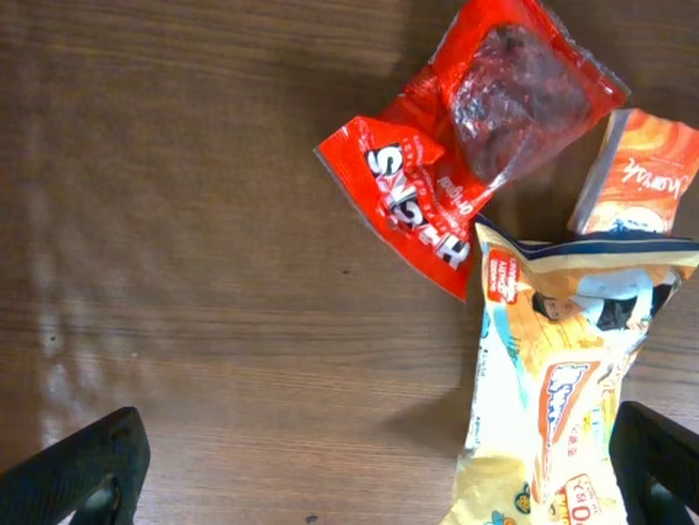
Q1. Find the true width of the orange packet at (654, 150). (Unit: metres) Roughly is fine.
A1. 0.05 m

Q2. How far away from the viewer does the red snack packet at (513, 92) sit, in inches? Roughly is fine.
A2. 10 in

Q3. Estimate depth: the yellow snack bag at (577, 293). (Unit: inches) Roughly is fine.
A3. 10 in

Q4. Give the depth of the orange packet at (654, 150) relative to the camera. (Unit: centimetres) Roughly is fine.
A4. 26 cm

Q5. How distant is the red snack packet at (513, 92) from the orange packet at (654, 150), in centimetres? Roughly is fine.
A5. 9 cm

